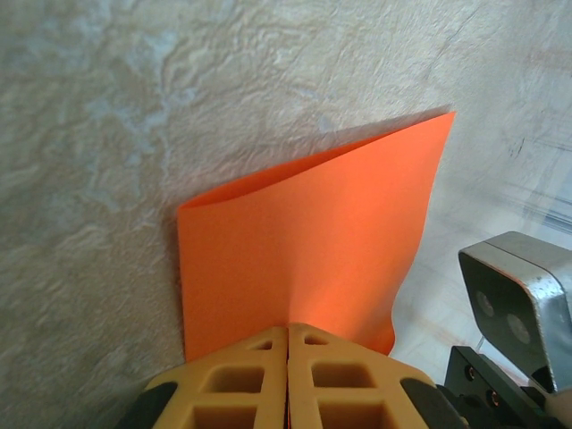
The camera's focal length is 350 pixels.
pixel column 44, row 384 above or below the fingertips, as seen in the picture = Below.
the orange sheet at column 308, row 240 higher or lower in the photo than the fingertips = Higher.
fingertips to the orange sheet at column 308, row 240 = 3 centimeters.
